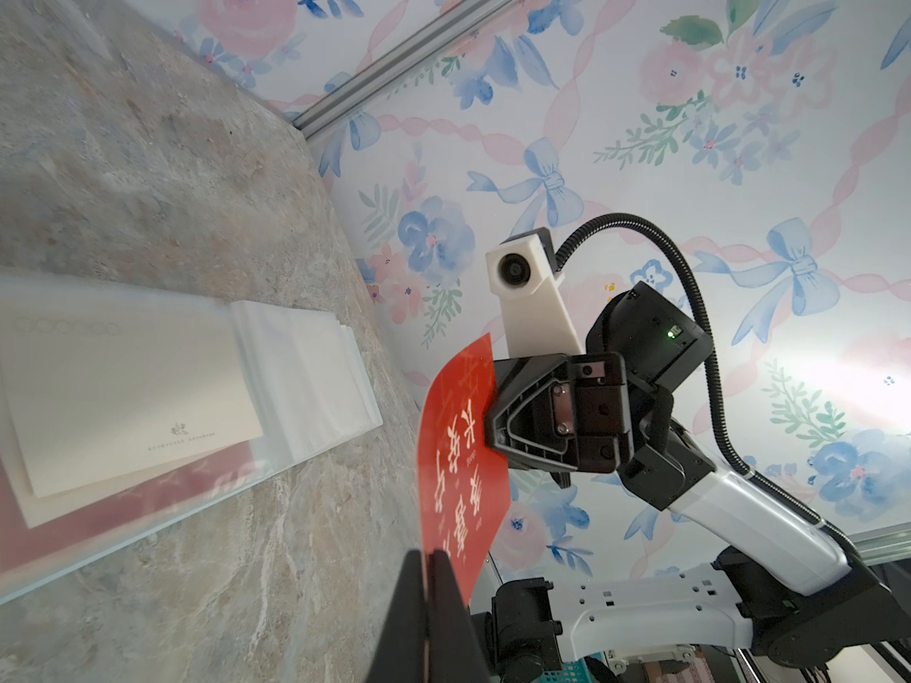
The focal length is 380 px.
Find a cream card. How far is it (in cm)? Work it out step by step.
Position in the image: (122, 380)
Opposite edges: (7, 404), (236, 342)
Size in pixels = sqrt((236 - 7)**2 + (404 - 342)**2) = 237 px
True size ~ 14.1 cm
Distance = focal length * true size / size in pixels = 380 * 14.1 / 237 = 22.6 cm
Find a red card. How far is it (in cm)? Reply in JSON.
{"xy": [463, 470], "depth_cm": 15.4}
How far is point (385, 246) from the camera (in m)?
0.74
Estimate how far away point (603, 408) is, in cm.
23.7
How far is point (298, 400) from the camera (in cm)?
36.7
